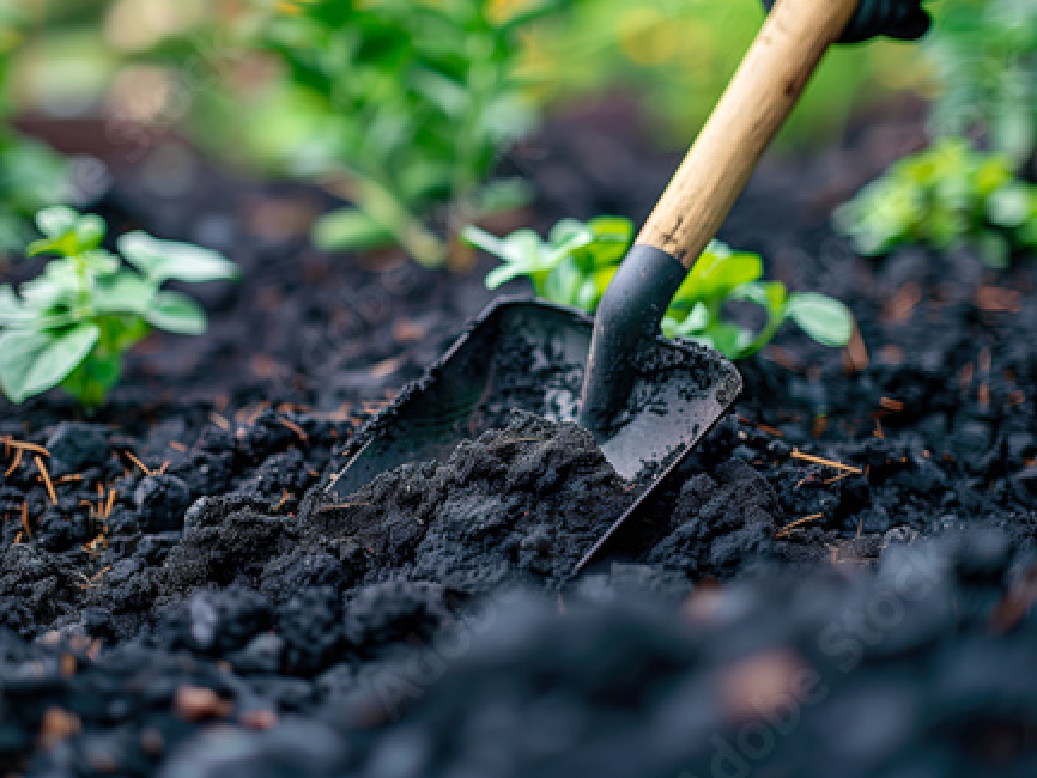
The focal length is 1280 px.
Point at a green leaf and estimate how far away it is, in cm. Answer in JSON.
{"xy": [176, 259], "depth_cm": 46.0}
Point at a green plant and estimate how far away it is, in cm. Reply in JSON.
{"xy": [688, 310], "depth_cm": 43.4}
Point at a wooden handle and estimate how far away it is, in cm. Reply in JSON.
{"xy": [765, 89], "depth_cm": 39.0}
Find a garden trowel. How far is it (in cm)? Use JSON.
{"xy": [631, 312], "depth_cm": 38.6}
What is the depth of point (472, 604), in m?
0.329
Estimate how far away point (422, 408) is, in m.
0.409
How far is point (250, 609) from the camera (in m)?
0.327
